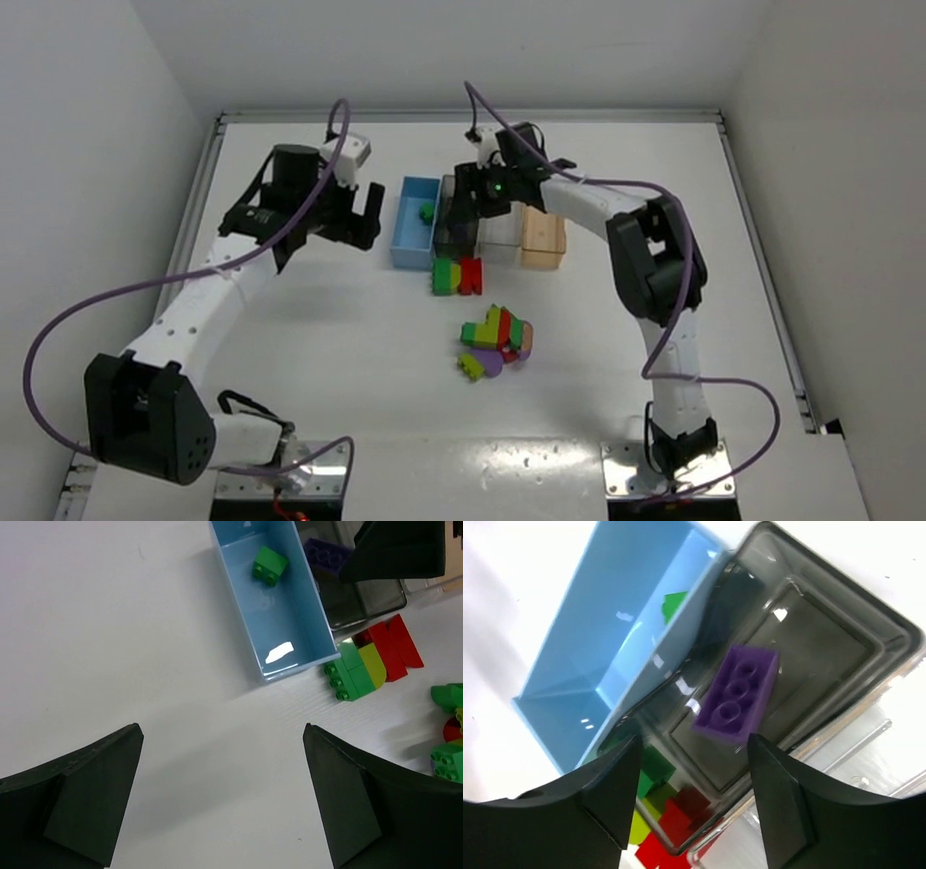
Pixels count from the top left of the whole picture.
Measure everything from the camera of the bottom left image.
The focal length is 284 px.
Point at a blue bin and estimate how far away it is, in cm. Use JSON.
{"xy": [286, 630], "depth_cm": 32.5}
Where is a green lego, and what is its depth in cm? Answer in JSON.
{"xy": [269, 565], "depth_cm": 29.2}
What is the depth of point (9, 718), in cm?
32.6
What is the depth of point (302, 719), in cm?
32.9
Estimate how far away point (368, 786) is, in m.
0.080
